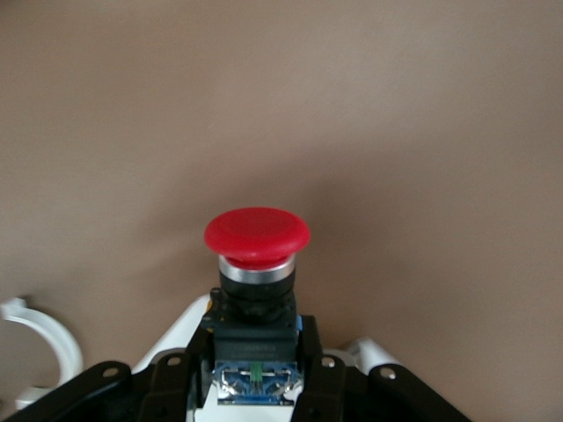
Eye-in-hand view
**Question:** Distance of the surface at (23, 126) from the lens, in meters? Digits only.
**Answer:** 0.444

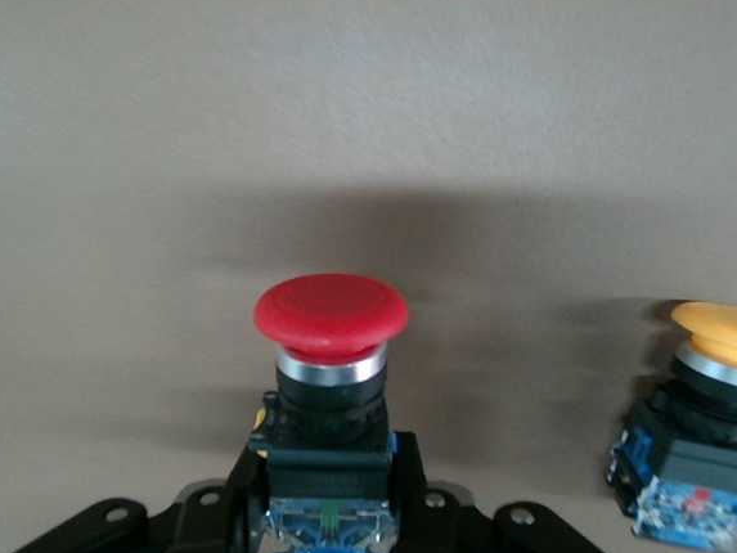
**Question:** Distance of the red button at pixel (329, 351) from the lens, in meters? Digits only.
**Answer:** 0.120

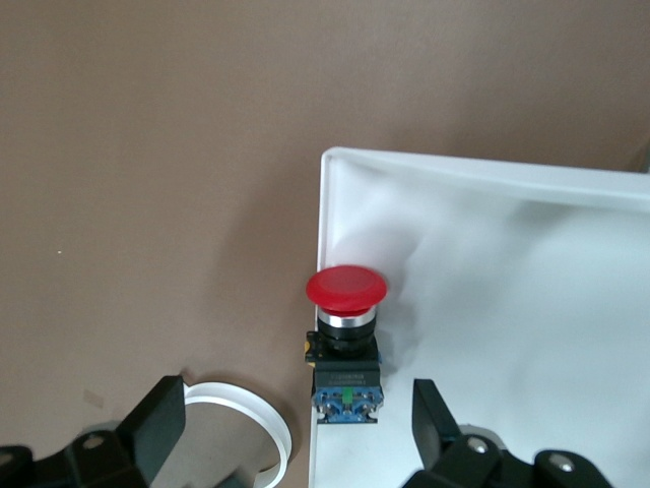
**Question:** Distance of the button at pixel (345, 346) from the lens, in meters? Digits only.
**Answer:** 0.193

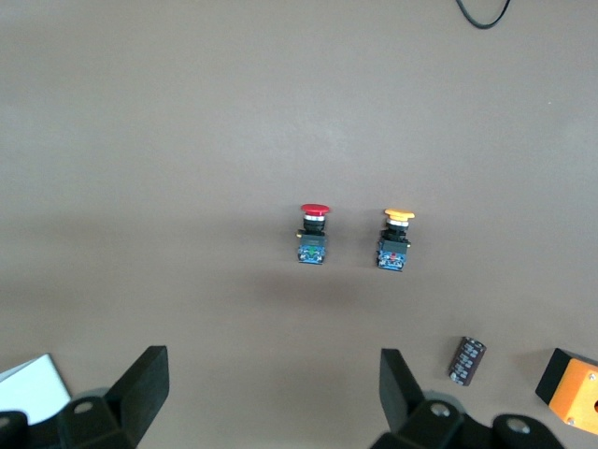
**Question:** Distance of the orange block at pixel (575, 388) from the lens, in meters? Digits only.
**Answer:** 0.465

